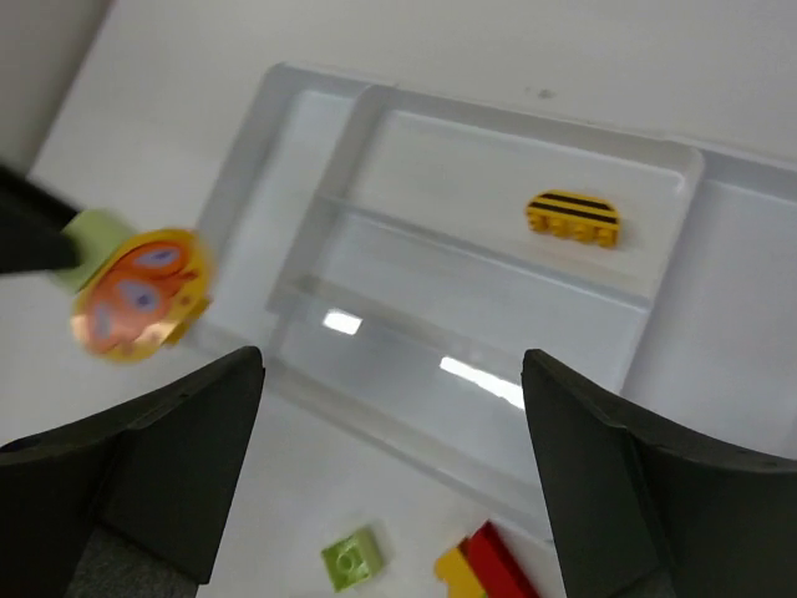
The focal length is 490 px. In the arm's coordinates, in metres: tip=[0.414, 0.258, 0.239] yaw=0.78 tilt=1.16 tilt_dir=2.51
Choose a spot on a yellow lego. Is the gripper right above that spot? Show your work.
Yellow lego: pixel (588, 218)
Spot straight below the gripper: (507, 397)
Offset right in the image ≈ 0.064 m
Offset up in the image ≈ 0.114 m
Image right, in the arm's axes = (cos(yaw), sin(yaw)) = (cos(0.78), sin(0.78)) = (0.711, 0.703)
Image up, in the arm's axes = (-sin(yaw), cos(yaw)) = (-0.703, 0.711)
Move = offset right × image right + offset up × image up = 0.064 × (0.711, 0.703) + 0.114 × (-0.703, 0.711) = (-0.035, 0.126) m
New position = tip + move = (0.414, 0.258) + (-0.035, 0.126) = (0.379, 0.384) m
Distance to move = √((-0.035)² + 0.126²) = 0.131 m
Lined up (within 0.02 m)? 0.131 ≥ 0.02, so no
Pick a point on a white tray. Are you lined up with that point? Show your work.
White tray: pixel (369, 199)
Spot straight below the gripper: (507, 397)
Offset right in the image ≈ -0.108 m
Offset up in the image ≈ 0.166 m
Image right, in the arm's axes = (cos(yaw), sin(yaw)) = (cos(0.78), sin(0.78)) = (0.711, 0.703)
Image up, in the arm's axes = (-sin(yaw), cos(yaw)) = (-0.703, 0.711)
Move = offset right × image right + offset up × image up = -0.108 × (0.711, 0.703) + 0.166 × (-0.703, 0.711) = (-0.193, 0.042) m
New position = tip + move = (0.414, 0.258) + (-0.193, 0.042) = (0.221, 0.300) m
Distance to move = √((-0.193)² + 0.042²) = 0.198 m
Lined up (within 0.02 m)? 0.198 ≥ 0.02, so no
